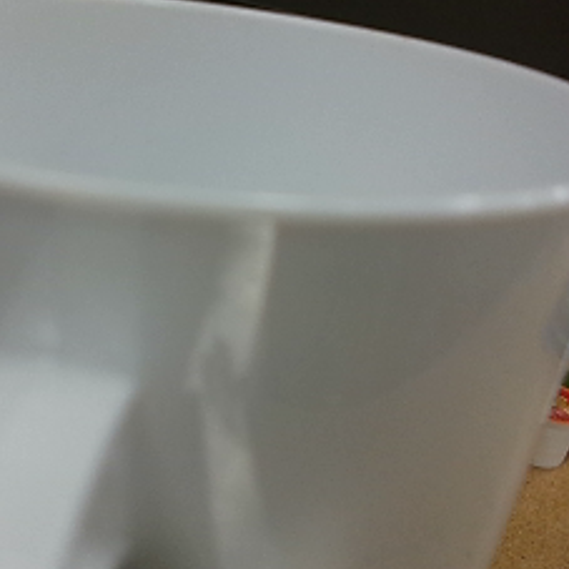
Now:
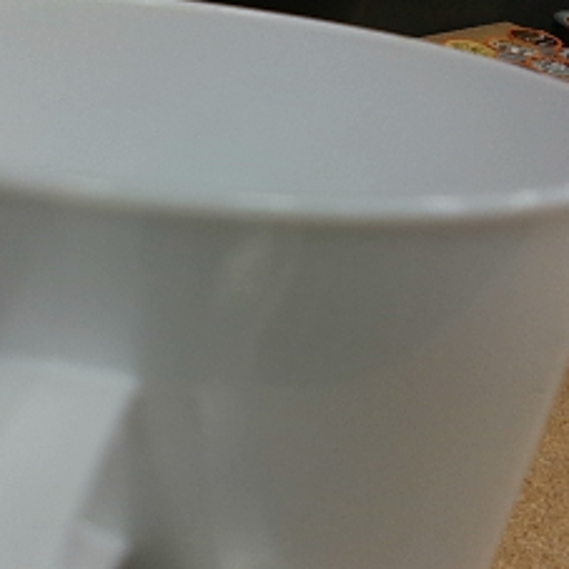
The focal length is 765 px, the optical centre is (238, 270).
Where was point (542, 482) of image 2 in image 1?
out of view
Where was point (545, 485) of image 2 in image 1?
out of view
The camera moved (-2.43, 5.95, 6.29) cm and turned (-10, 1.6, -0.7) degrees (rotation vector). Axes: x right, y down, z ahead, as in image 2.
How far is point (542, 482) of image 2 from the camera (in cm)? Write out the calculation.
In image 1: out of view, so can't triangulate
Estimated depth ≈ 32.0 cm
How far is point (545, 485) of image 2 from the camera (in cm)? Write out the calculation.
In image 1: out of view, so can't triangulate
Estimated depth ≈ 31.9 cm
